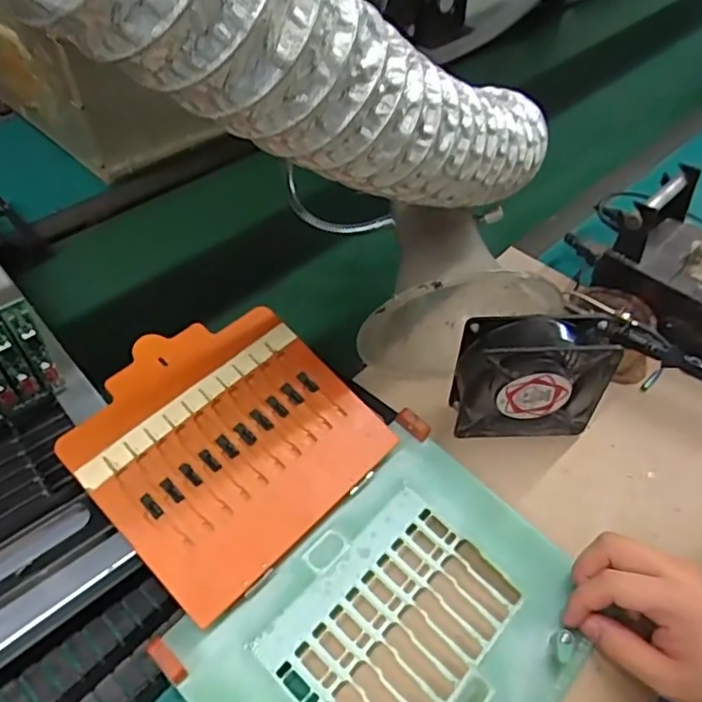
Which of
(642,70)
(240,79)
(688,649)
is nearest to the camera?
(240,79)

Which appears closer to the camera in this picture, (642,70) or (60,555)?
(60,555)

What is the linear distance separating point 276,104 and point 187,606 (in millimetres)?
313

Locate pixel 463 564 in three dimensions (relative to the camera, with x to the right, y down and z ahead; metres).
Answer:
(0.085, 0.161, 0.452)

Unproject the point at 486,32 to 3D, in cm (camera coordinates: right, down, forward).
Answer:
(26.8, -63.0, 118.7)

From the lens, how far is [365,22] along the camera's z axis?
253 millimetres

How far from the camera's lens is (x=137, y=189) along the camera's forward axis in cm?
79.8

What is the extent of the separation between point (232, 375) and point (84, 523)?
14.9 cm

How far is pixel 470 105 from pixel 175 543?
1.112ft

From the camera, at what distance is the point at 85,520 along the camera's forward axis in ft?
1.37

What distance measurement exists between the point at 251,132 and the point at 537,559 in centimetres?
37.2

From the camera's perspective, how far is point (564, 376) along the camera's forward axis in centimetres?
48.8

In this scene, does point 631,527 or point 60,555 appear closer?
point 60,555

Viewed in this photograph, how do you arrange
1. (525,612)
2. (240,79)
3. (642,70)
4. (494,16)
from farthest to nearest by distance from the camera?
(494,16)
(642,70)
(525,612)
(240,79)

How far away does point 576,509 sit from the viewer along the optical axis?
0.50 metres

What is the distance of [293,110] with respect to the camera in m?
0.25

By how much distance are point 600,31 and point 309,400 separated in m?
1.20

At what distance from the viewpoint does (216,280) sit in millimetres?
679

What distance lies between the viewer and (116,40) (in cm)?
20.1

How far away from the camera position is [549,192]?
1033 mm

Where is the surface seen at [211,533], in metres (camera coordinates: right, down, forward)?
(-0.096, 0.126, 0.414)

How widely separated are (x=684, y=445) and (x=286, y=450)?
0.36 meters
